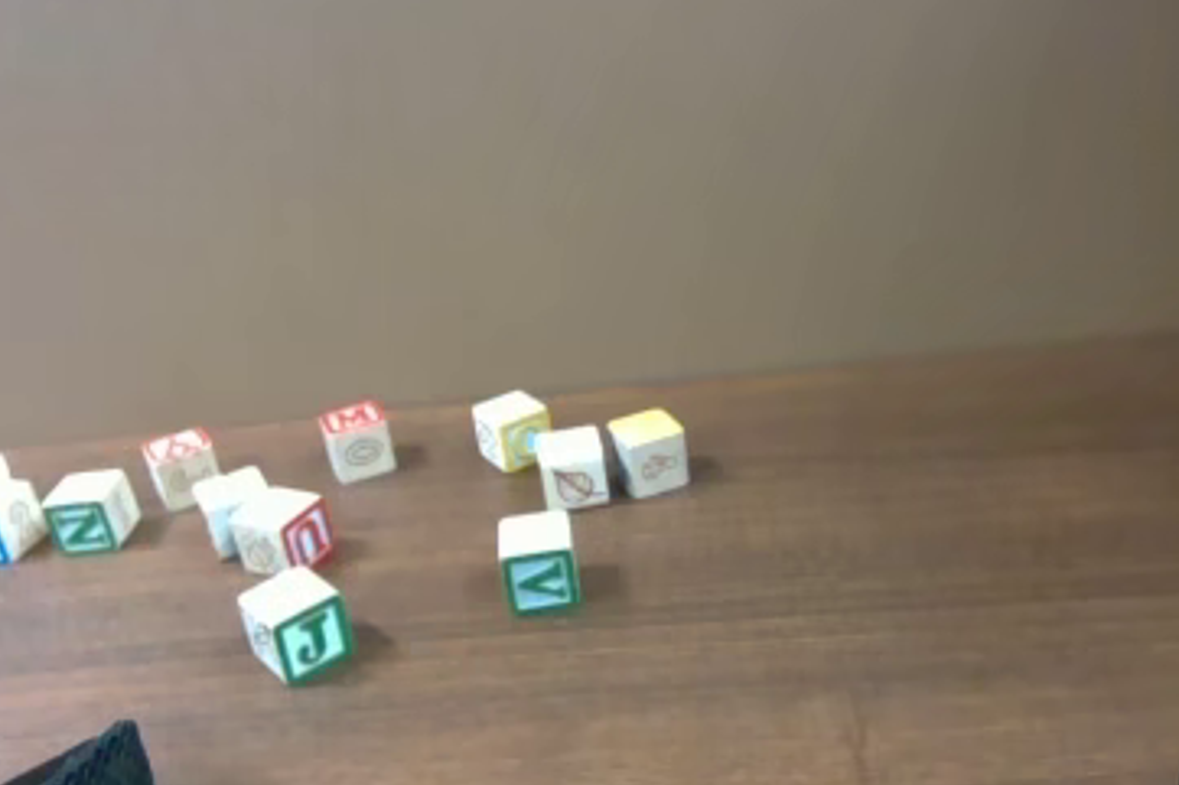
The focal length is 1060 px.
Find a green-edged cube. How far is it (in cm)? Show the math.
Location: (298, 623)
Edge pixels: (273, 577), (321, 673)
Apparent size = √((321 - 273)² + (673 - 577)²) = 107 px
True size ≈ 4.3 cm
Depth = focal length · true size / apparent size = 1060 · 4.3 / 107 = 42.6 cm
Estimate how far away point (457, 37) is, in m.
0.556
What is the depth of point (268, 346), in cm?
63.0
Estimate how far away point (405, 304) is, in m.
0.621
